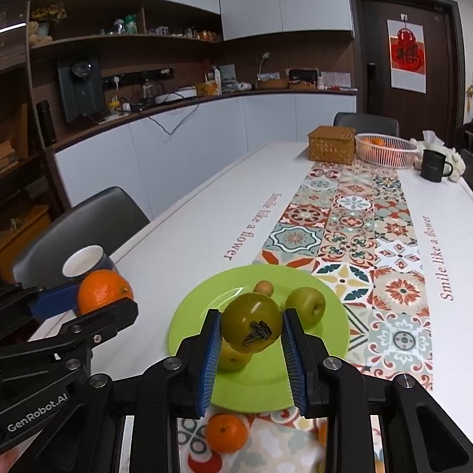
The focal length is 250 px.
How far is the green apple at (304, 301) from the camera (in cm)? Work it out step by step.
Actual size ≈ 4.8 cm
Endpoints: (294, 289), (320, 319)
Size in pixels = sqrt((320 - 294)^2 + (319 - 289)^2) = 40 px
Depth = focal length * actual size / size in pixels = 250 * 4.8 / 40 = 30.0 cm
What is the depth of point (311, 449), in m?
0.18
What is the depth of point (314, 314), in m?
0.28
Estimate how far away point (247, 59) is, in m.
1.82
